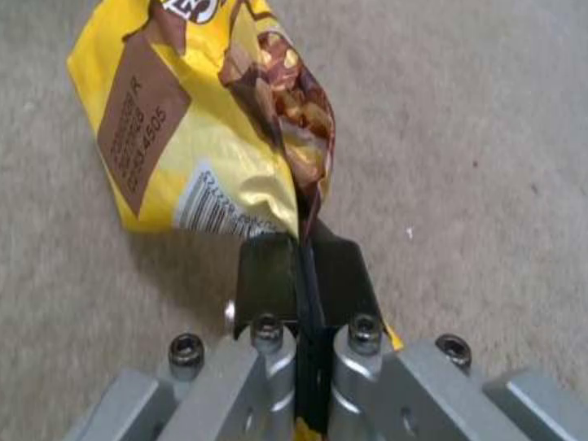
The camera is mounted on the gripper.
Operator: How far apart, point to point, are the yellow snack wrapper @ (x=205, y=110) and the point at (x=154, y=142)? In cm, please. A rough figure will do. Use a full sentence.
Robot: The actual distance between the yellow snack wrapper @ (x=205, y=110) and the point at (x=154, y=142) is close to 2 cm.
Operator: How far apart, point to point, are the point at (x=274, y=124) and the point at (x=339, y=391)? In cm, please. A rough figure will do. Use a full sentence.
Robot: The actual distance between the point at (x=274, y=124) and the point at (x=339, y=391) is close to 6 cm.
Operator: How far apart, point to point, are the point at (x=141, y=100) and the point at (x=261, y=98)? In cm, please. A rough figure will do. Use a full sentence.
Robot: The actual distance between the point at (x=141, y=100) and the point at (x=261, y=98) is close to 4 cm.
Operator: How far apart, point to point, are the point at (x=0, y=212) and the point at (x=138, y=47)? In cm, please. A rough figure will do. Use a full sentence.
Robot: The actual distance between the point at (x=0, y=212) and the point at (x=138, y=47) is close to 6 cm.
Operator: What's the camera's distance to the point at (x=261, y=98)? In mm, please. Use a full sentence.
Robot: The point at (x=261, y=98) sits 121 mm from the camera.
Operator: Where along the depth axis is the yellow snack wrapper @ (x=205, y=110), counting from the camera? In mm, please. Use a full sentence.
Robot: The camera is separated from the yellow snack wrapper @ (x=205, y=110) by 121 mm.
